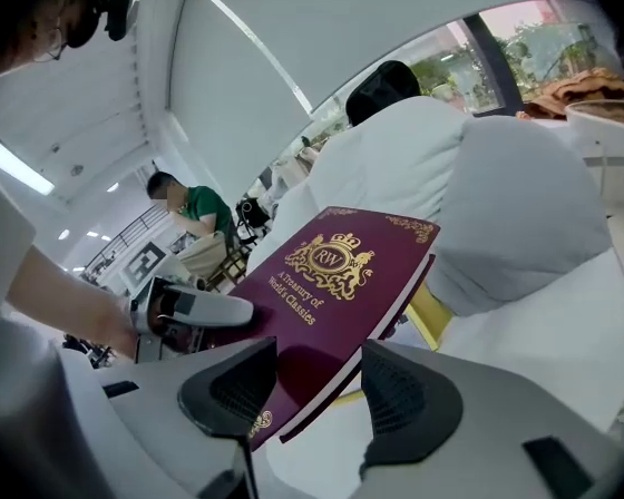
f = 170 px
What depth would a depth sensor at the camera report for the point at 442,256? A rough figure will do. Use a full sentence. From the viewpoint of this photo, the point at 442,256 is 255 mm away.
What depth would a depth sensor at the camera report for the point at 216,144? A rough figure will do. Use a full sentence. From the viewpoint of this photo, the point at 216,144 is 1453 mm away.
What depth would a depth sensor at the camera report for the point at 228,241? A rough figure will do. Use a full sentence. From the viewpoint of this photo, the point at 228,241 is 1057 mm away.
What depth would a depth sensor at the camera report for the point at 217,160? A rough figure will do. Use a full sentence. From the viewpoint of this photo, the point at 217,160 is 1650 mm away.
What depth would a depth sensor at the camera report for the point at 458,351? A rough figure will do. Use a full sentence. From the viewpoint of this photo, the point at 458,351 is 177 mm away.
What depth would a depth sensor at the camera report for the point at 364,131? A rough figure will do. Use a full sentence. From the viewpoint of this photo, the point at 364,131 is 345 mm away.
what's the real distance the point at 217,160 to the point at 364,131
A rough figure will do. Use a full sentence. Going straight from the point at 217,160 to the point at 364,131 covers 1900 mm.
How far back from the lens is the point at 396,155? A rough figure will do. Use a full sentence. The point at 396,155 is at a depth of 287 mm.
